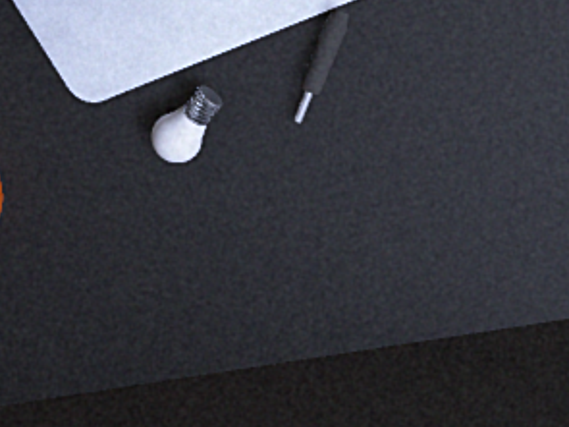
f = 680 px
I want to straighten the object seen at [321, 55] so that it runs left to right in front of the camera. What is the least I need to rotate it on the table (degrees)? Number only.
70
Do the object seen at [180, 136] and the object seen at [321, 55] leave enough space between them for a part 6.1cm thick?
no
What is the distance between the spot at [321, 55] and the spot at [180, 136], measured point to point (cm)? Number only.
7.7
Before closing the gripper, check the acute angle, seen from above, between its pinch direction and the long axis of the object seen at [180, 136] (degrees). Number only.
49
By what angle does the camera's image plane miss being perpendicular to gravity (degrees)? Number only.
32
